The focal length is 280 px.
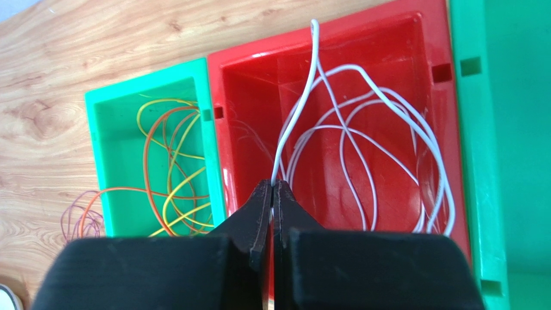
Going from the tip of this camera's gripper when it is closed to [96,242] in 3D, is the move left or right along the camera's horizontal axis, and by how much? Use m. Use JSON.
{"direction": "left", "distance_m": 0.021}

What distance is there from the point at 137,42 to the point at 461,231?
1.061ft

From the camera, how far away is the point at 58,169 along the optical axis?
1.257 ft

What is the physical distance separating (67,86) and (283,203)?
382mm

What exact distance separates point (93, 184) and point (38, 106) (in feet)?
0.496

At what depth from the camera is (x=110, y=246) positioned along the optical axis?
34mm

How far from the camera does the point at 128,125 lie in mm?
232

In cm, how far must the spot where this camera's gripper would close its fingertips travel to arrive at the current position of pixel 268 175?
4.1

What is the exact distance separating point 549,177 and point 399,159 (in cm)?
8.0

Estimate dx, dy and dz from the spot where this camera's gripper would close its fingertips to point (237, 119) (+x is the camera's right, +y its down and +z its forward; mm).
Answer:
(-20, -38, 16)

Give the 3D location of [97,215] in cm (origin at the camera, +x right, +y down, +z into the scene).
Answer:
(-22.5, 7.9, 35.5)

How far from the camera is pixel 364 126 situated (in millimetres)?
199

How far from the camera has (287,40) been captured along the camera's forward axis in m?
0.140

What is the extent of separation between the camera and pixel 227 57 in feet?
0.507

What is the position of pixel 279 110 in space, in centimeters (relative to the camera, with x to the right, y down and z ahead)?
(0.6, -3.4, 21.6)

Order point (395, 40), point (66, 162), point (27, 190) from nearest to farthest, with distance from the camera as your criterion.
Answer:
point (395, 40) < point (66, 162) < point (27, 190)

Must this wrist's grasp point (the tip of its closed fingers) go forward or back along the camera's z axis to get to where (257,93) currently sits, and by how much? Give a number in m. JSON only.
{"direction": "forward", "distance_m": 0.038}

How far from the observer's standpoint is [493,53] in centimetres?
16.4

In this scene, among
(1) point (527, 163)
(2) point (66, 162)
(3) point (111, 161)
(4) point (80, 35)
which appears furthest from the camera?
(2) point (66, 162)

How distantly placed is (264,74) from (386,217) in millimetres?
132

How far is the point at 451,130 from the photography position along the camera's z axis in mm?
112

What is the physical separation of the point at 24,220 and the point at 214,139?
0.467m

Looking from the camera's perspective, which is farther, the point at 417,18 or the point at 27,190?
the point at 27,190

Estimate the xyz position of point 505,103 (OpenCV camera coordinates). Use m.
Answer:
(0.140, -0.030, 0.164)

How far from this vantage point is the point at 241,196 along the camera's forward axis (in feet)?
0.535

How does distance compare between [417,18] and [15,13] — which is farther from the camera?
[15,13]

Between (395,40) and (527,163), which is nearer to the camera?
(395,40)
